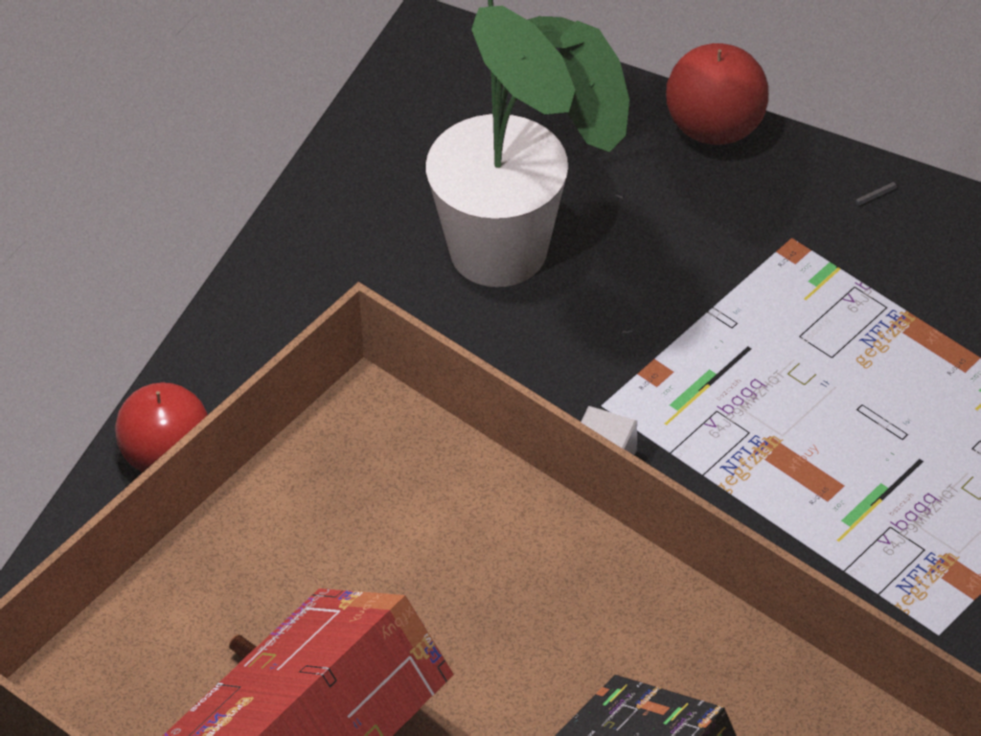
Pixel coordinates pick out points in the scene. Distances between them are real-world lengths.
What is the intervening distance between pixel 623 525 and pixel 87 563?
364mm

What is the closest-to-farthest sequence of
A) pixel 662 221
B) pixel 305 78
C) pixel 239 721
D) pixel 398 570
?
pixel 239 721, pixel 398 570, pixel 662 221, pixel 305 78

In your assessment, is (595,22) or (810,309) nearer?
(810,309)

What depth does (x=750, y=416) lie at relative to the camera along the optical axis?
102.74 inches

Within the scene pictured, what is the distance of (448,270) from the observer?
270.1cm

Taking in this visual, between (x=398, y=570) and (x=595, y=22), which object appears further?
(x=595, y=22)

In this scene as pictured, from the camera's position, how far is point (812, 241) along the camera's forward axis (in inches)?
106.86

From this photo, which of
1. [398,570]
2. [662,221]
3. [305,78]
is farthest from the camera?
[305,78]

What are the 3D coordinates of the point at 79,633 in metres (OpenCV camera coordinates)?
(-0.273, 0.177, 2.494)

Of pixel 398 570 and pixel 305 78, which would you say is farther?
pixel 305 78

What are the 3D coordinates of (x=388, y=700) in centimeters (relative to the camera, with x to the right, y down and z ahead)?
(-6.4, 21.0, 236.7)

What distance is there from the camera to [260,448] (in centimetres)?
259.2

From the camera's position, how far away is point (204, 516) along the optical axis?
2.56m

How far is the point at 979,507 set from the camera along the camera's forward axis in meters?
2.56

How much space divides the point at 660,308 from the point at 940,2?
1.33 m

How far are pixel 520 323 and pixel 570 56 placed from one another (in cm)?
24.0

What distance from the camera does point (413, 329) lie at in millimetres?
2574

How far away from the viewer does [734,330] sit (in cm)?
266.1

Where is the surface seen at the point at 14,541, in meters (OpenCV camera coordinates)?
(-0.441, 0.161, 3.473)

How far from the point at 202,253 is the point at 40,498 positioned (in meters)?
0.34

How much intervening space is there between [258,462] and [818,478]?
0.39m

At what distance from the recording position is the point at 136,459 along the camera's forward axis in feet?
8.37

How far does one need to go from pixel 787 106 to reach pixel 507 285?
3.882 ft
